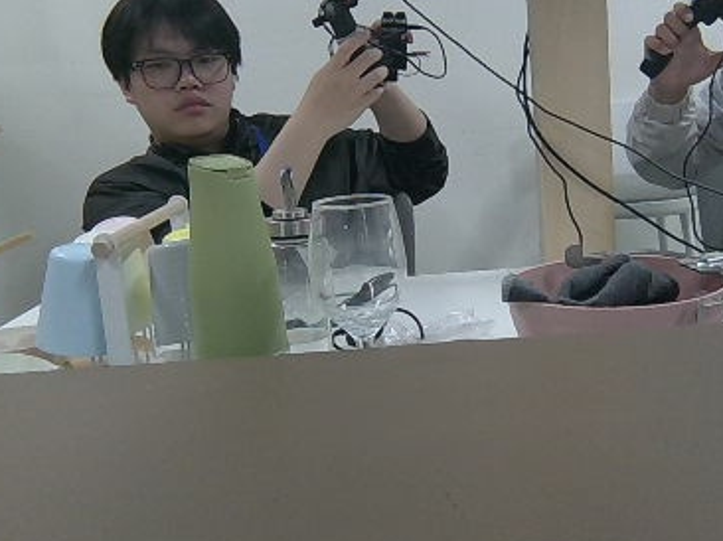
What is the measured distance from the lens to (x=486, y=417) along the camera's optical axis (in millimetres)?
493

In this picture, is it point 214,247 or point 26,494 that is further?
point 214,247

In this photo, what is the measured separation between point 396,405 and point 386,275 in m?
0.202

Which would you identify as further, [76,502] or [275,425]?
[275,425]

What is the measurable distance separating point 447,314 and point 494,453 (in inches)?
23.79

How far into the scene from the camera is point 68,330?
0.782m

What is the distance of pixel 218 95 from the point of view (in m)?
1.398

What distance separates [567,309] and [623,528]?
1.177ft

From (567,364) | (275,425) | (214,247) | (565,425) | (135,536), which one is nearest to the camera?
(135,536)

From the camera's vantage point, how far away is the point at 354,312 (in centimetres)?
71.7

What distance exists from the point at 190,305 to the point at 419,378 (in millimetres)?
223

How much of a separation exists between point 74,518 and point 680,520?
269 millimetres

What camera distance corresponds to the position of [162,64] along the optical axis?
4.408ft

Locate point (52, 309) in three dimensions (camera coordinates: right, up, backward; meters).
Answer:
(-0.254, -0.032, -0.787)

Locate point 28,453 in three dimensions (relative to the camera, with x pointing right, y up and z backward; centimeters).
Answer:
(-17.8, -9.9, -51.2)

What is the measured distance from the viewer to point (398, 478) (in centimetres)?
43.1

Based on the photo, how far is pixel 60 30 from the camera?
8.048 ft

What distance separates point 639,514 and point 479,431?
0.119 m

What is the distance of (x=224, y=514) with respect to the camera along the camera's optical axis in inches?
16.35

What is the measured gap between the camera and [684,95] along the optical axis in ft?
4.370

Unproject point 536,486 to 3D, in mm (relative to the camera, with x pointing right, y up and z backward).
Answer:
(79, -98, -408)

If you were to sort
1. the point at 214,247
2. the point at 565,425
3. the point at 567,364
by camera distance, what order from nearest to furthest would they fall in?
the point at 565,425 → the point at 567,364 → the point at 214,247
